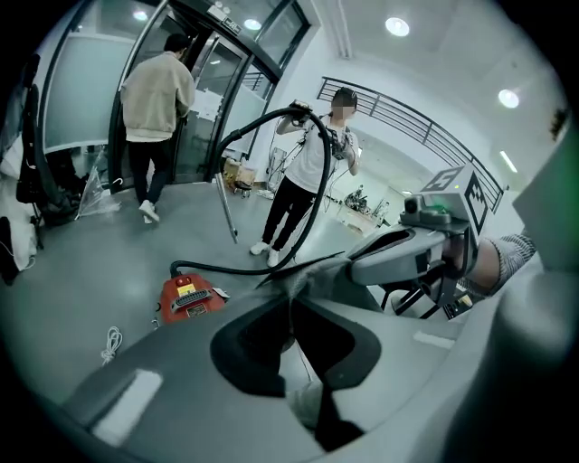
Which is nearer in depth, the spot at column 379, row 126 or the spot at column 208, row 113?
the spot at column 208, row 113
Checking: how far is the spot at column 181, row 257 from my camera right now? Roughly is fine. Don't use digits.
ninety-nine centimetres
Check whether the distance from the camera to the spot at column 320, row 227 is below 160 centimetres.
no
